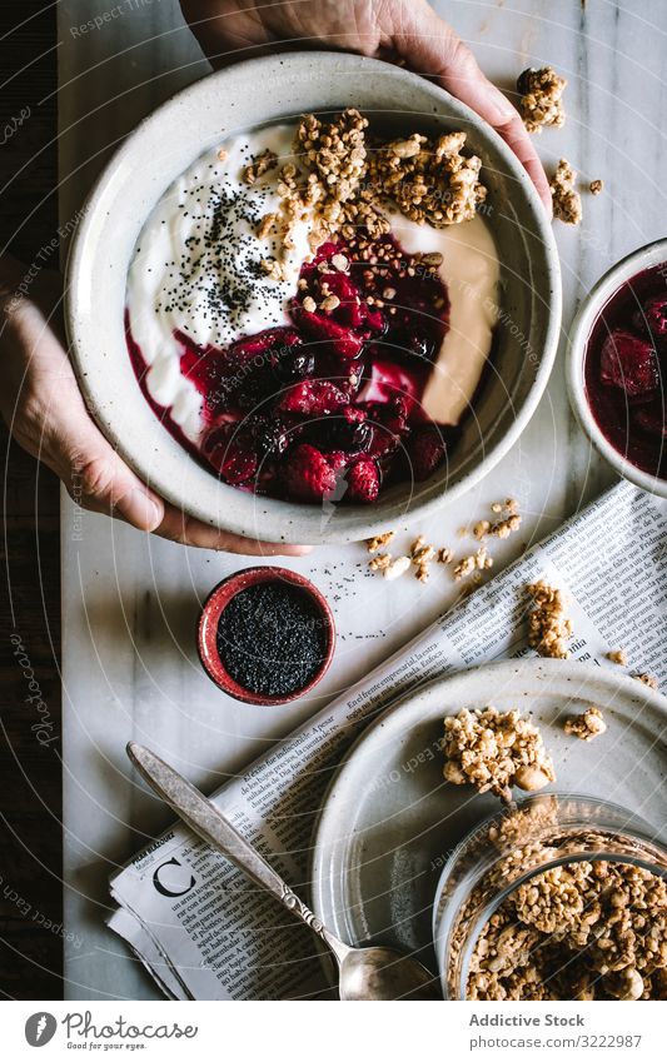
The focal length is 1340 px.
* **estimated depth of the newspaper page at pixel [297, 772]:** 60 cm
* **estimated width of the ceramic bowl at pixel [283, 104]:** 20 cm
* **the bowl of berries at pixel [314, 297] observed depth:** 56 cm
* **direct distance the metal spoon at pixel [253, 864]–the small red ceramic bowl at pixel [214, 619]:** 11 cm
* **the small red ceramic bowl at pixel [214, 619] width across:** 6 cm
